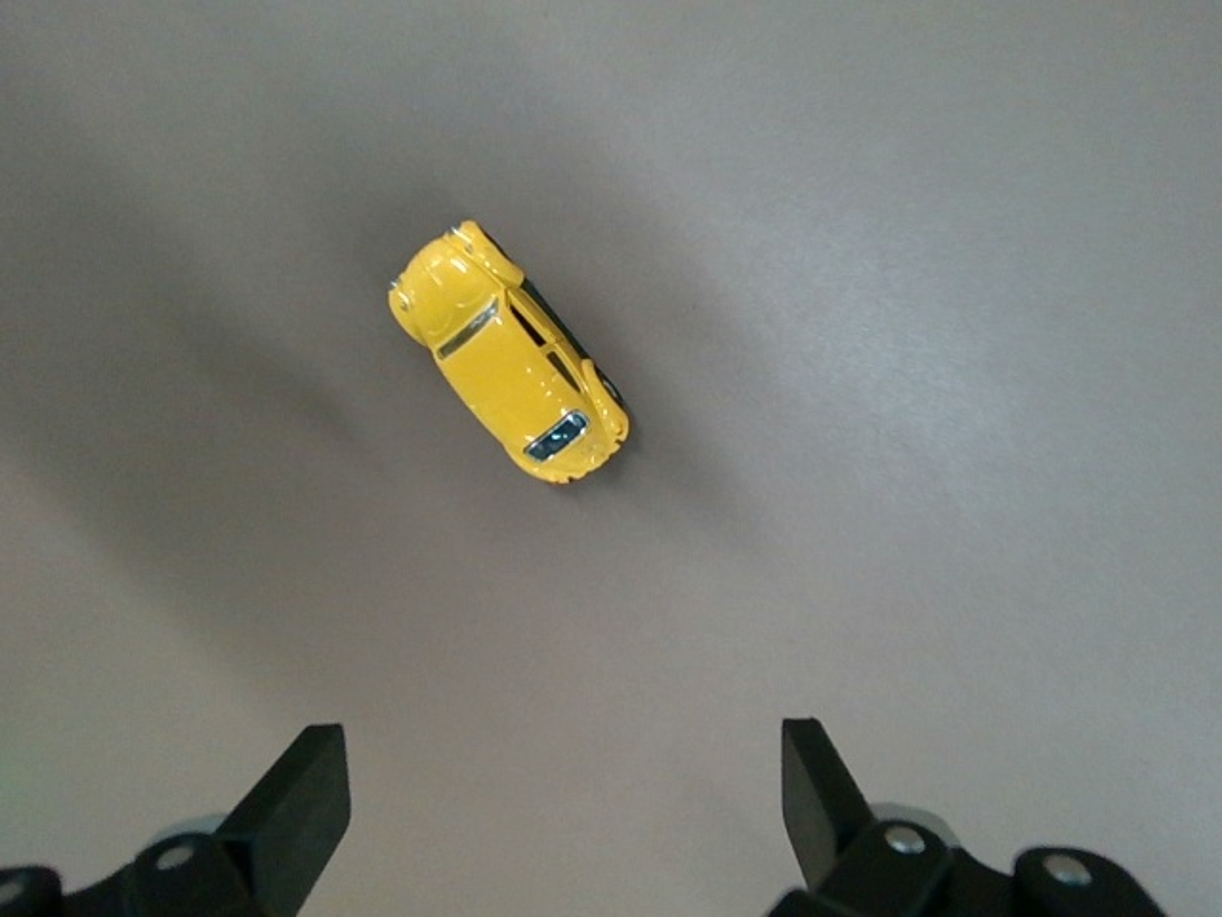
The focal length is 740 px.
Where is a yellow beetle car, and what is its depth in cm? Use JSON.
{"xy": [464, 300], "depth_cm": 24.4}
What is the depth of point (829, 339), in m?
0.270
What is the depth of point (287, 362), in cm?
29.7
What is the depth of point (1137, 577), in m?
0.275
